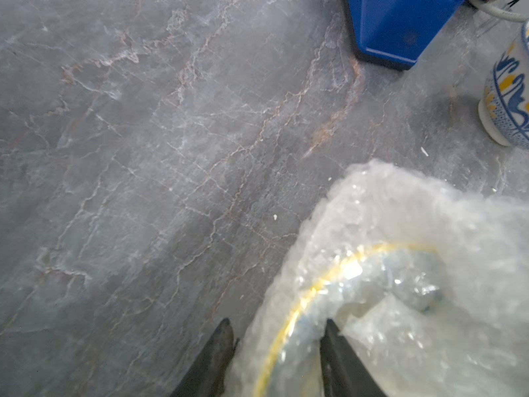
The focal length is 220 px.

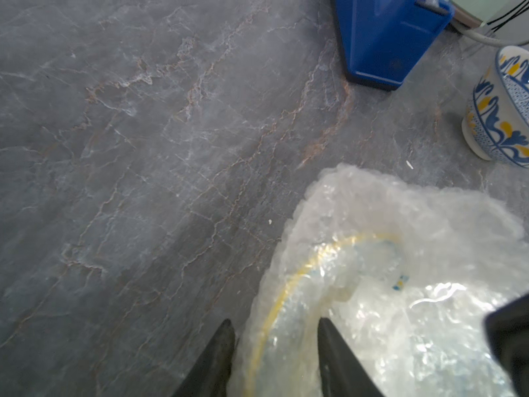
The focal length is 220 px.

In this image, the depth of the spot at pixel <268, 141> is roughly 15.8 cm.
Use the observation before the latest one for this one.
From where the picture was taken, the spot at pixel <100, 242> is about 10.3 cm away.
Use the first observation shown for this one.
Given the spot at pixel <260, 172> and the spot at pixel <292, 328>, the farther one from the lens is the spot at pixel <260, 172>.
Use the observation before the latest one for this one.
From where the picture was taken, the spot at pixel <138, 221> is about 10.9 cm away.
